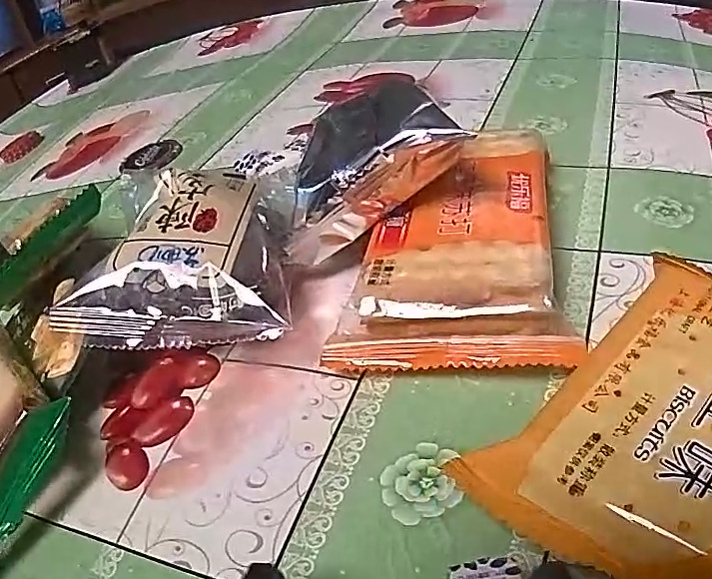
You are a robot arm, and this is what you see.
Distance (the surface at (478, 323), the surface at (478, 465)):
47mm
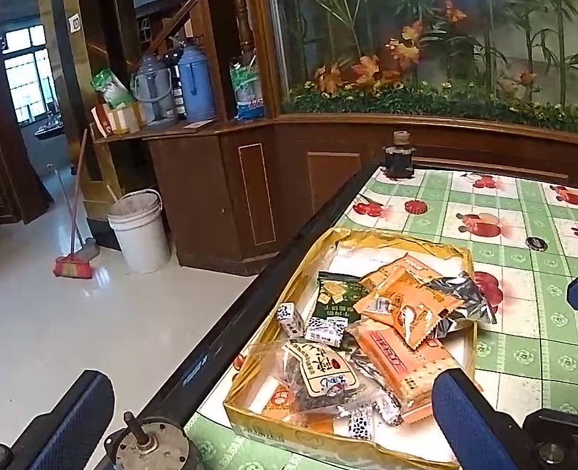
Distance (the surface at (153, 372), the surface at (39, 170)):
3309mm
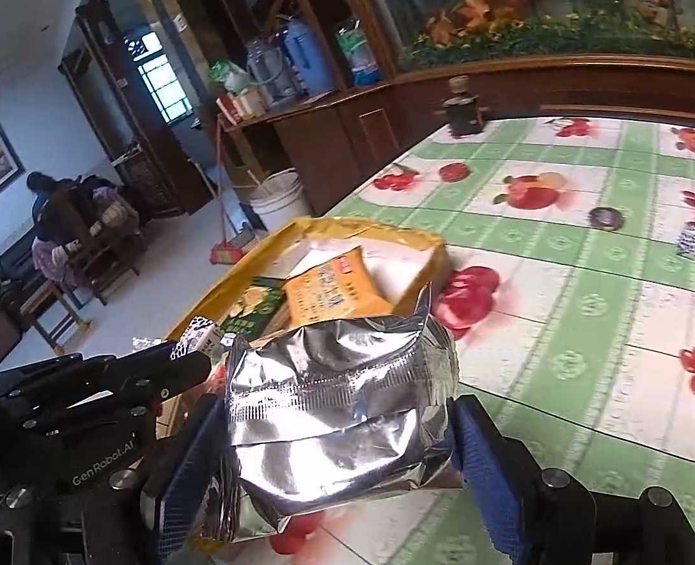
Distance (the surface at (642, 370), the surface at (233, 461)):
235mm
